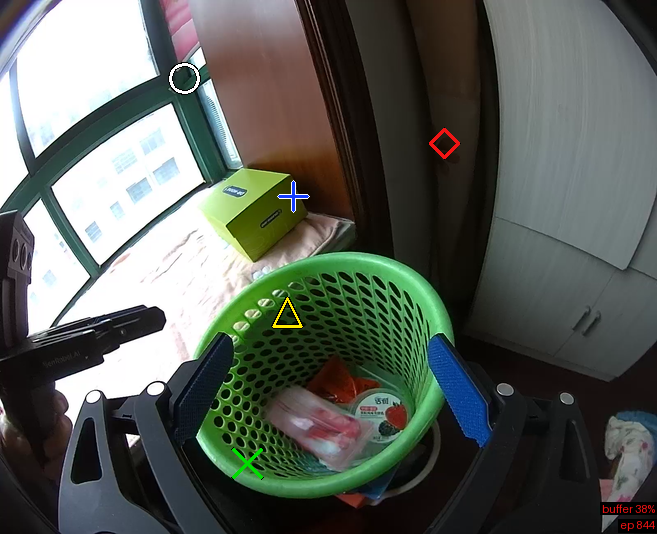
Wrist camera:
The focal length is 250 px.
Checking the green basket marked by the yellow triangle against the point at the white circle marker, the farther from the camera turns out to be the point at the white circle marker.
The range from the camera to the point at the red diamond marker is 512 mm.
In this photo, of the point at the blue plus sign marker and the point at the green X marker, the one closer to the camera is the point at the green X marker.
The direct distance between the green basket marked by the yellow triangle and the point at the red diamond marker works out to 513 mm.
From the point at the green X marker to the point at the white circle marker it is 1092 mm.
